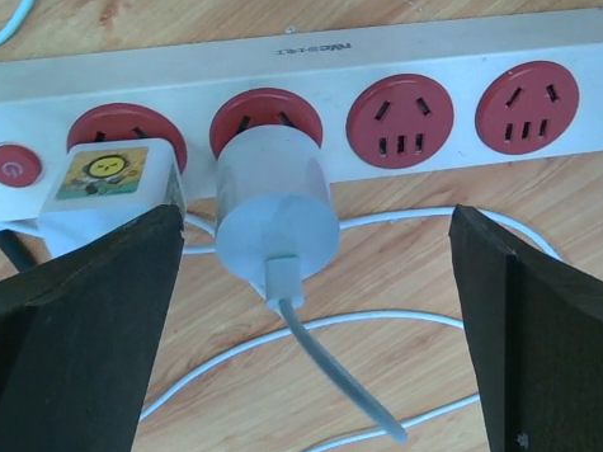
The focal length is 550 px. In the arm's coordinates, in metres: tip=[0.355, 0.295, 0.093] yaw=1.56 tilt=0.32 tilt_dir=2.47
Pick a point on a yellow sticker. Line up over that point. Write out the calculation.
Yellow sticker: pixel (103, 170)
Where the gripper would land: (313, 219)
Error right in the image ~ -0.056 m
Error up in the image ~ 0.006 m
Image right, in the arm's axes = (cos(yaw), sin(yaw)) = (cos(1.56), sin(1.56)) = (0.011, 1.000)
Image up, in the arm's axes = (-sin(yaw), cos(yaw)) = (-1.000, 0.011)
Move = error right * image right + error up * image up = -0.056 * (0.011, 1.000) + 0.006 * (-1.000, 0.011) = (-0.007, -0.056) m
Goal = tip + move = (0.355, 0.295) + (-0.007, -0.056) = (0.348, 0.239) m
Distance to move = sqrt((-0.007)**2 + (-0.056)**2) = 0.056 m
Lined up before moving (within 0.02 m)? 0.056 >= 0.02, so no
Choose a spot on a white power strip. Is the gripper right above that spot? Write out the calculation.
White power strip: pixel (9, 106)
Where the gripper would land: (313, 219)
Error right in the image ~ -0.083 m
Error up in the image ~ 0.019 m
Image right, in the arm's axes = (cos(yaw), sin(yaw)) = (cos(1.56), sin(1.56)) = (0.011, 1.000)
Image up, in the arm's axes = (-sin(yaw), cos(yaw)) = (-1.000, 0.011)
Move = error right * image right + error up * image up = -0.083 * (0.011, 1.000) + 0.019 * (-1.000, 0.011) = (-0.020, -0.083) m
Goal = tip + move = (0.355, 0.295) + (-0.020, -0.083) = (0.335, 0.212) m
Distance to move = sqrt((-0.020)**2 + (-0.083)**2) = 0.085 m
Lined up (within 0.02 m)? 0.085 >= 0.02, so no
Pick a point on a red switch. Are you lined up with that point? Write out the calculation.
Red switch: pixel (13, 163)
Where the gripper would land: (313, 219)
Error right in the image ~ -0.088 m
Error up in the image ~ 0.000 m
Image right, in the arm's axes = (cos(yaw), sin(yaw)) = (cos(1.56), sin(1.56)) = (0.011, 1.000)
Image up, in the arm's axes = (-sin(yaw), cos(yaw)) = (-1.000, 0.011)
Move = error right * image right + error up * image up = -0.088 * (0.011, 1.000) + 0.000 * (-1.000, 0.011) = (-0.001, -0.088) m
Goal = tip + move = (0.355, 0.295) + (-0.001, -0.088) = (0.354, 0.207) m
Distance to move = sqrt((-0.001)**2 + (-0.088)**2) = 0.088 m
Lined up (within 0.02 m)? 0.088 >= 0.02, so no
